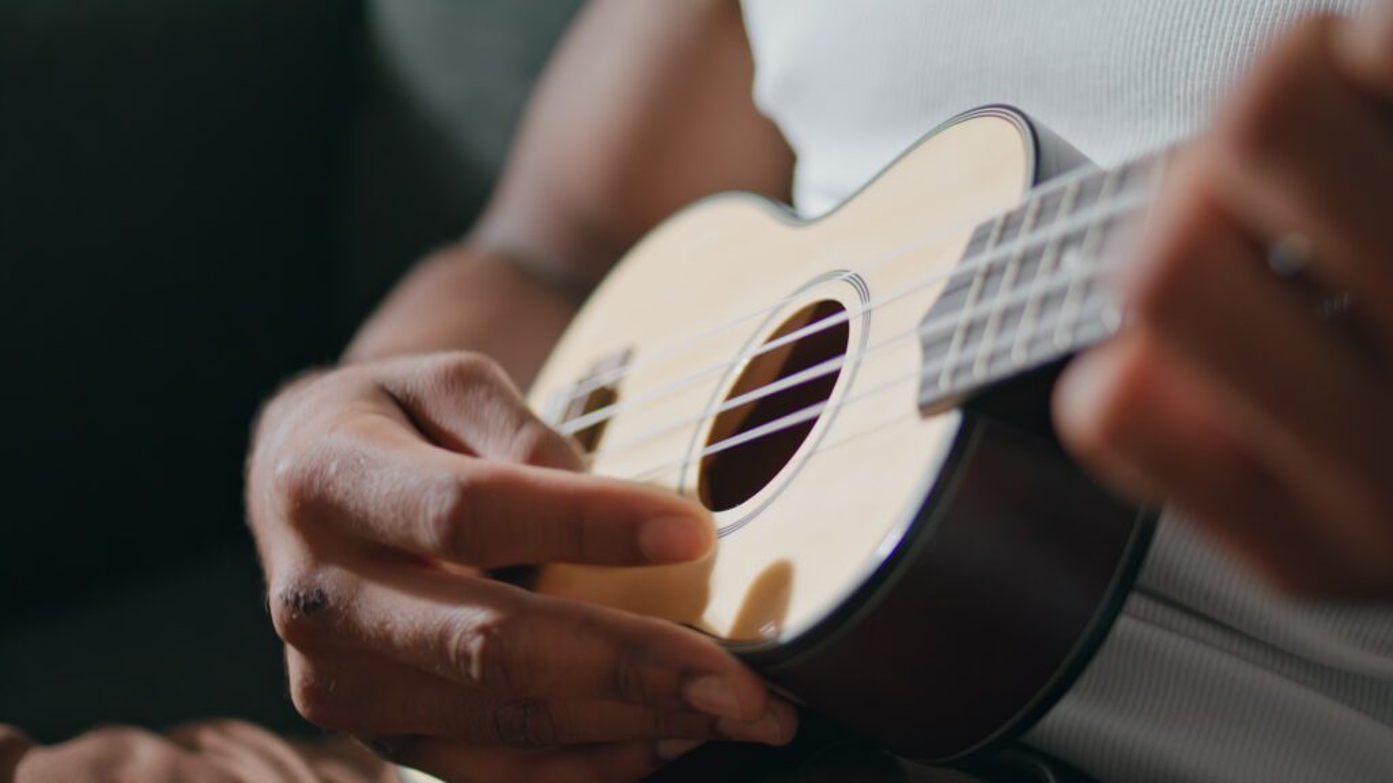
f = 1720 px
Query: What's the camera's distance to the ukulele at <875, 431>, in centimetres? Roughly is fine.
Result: 40
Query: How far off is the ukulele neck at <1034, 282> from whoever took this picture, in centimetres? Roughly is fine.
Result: 35
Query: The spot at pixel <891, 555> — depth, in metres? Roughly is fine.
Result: 0.39
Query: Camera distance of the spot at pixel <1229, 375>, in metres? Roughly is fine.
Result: 0.32
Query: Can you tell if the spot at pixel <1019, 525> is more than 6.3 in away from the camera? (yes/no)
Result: yes
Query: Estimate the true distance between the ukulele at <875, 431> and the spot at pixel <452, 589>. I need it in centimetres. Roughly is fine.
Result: 12
